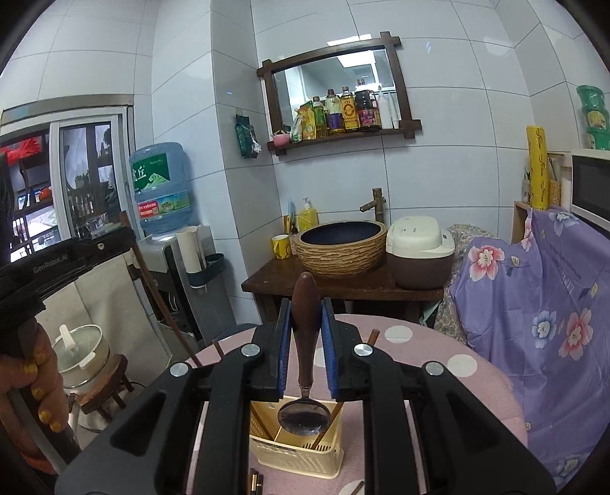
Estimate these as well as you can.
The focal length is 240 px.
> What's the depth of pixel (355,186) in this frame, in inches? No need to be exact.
44 inches.
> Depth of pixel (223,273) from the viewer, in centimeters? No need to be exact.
108 centimeters.
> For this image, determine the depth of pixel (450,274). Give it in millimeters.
661 millimeters.
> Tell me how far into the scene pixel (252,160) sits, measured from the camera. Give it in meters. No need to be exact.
1.05 meters.
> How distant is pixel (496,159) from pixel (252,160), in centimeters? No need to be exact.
120 centimeters.
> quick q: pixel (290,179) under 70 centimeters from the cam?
No.
